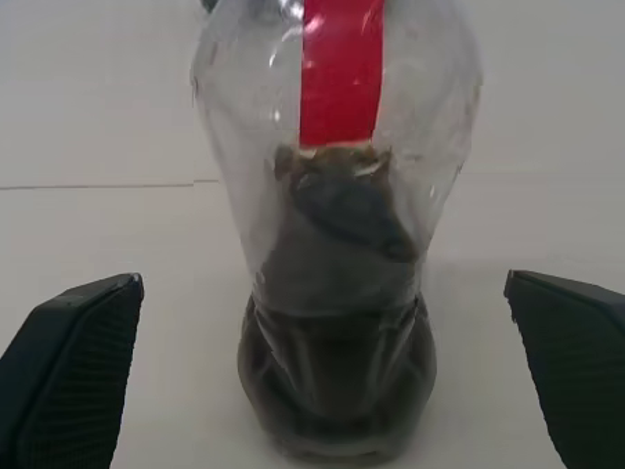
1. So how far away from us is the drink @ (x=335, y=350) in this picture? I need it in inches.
around 4.6 inches
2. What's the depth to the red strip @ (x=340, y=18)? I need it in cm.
around 8.4 centimeters
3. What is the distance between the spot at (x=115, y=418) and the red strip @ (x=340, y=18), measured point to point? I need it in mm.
around 71 millimeters
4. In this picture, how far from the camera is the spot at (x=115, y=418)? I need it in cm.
around 8.2 centimeters
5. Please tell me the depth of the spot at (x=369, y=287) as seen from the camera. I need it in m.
around 0.106 meters
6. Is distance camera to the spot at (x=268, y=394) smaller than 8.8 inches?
yes
